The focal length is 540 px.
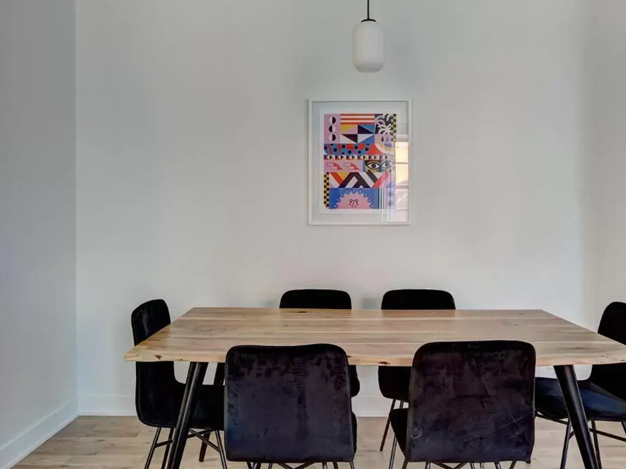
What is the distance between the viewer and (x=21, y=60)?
3.07 metres

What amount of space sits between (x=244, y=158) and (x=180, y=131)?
0.46 metres

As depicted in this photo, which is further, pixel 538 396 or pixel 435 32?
pixel 435 32

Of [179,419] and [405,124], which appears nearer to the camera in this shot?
[179,419]

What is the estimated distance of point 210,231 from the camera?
363 cm

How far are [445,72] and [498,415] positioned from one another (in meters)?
2.49

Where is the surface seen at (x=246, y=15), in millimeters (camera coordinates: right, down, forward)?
(-433, -1432, 3646)

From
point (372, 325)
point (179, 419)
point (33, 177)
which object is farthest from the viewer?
point (33, 177)

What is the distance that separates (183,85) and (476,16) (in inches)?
77.8

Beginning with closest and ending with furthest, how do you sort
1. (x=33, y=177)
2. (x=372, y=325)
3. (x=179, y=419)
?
(x=179, y=419)
(x=372, y=325)
(x=33, y=177)

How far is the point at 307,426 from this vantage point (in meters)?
1.74

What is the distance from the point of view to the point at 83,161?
145 inches

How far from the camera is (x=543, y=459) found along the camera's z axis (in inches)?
111

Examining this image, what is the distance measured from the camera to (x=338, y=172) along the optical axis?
3.58 metres

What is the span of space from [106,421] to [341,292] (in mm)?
1780

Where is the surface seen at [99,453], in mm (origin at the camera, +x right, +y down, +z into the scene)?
(-1176, 1216, 2971)

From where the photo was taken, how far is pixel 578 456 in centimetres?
284

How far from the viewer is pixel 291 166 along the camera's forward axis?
362 centimetres

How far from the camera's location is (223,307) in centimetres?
327

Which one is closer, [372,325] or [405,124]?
[372,325]

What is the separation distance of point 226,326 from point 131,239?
5.14 feet

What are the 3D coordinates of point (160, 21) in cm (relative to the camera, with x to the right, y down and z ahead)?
(-100, -140, 368)

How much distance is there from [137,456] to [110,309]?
109 cm
